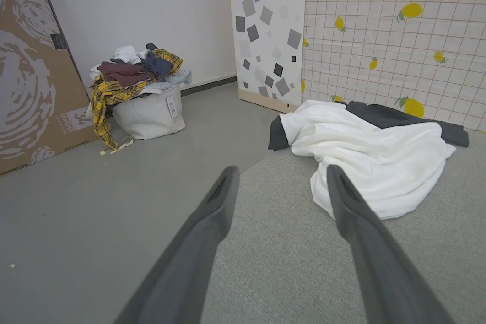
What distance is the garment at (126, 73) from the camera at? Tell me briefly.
That's 39.6 inches.
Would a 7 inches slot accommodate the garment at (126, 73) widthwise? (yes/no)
yes
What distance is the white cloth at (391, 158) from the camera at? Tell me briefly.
That's 11.9 inches.
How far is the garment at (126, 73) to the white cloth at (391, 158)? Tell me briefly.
It comes to 45.4 inches.
